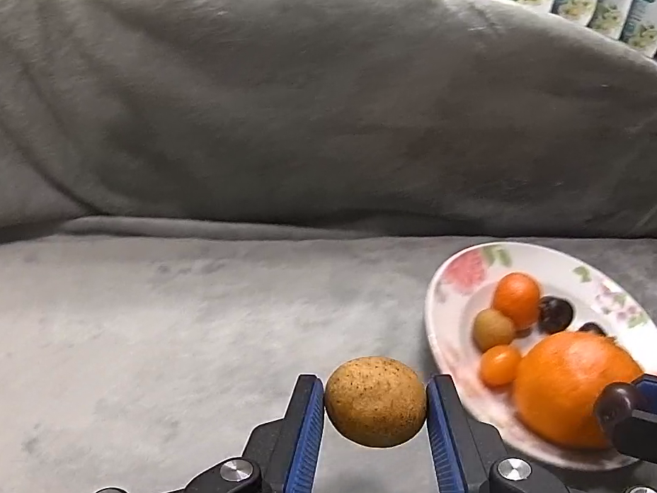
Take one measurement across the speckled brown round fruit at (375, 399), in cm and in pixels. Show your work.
True size ~ 2.5 cm
Edges: (375, 356), (375, 448)
Apparent size = 448 - 356 = 92 px
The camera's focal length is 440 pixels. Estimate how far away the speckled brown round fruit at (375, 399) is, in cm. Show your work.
Depth = focal length * true size / apparent size = 440 * 2.5 / 92 = 12.0 cm
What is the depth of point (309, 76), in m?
0.245
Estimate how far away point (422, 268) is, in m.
0.317
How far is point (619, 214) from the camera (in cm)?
40.7
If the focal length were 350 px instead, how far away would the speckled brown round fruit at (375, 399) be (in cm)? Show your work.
Depth = focal length * true size / apparent size = 350 * 2.5 / 92 = 9.5 cm
